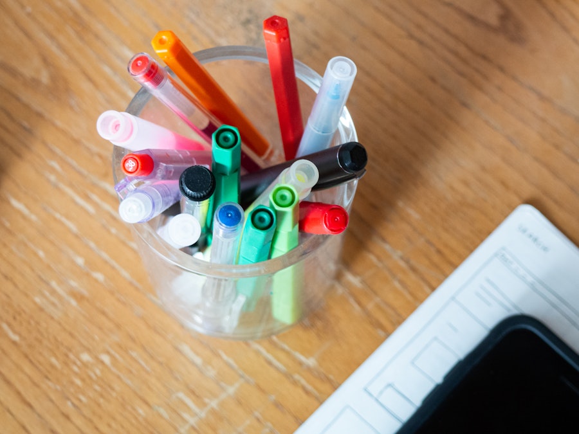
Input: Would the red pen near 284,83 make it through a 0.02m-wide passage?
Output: Yes
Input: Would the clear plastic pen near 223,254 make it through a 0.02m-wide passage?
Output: Yes
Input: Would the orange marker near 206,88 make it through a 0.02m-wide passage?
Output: Yes
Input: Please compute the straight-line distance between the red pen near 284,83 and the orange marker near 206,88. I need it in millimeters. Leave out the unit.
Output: 27
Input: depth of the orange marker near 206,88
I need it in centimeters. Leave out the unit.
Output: 30
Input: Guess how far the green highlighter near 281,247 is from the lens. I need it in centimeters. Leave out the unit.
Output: 29
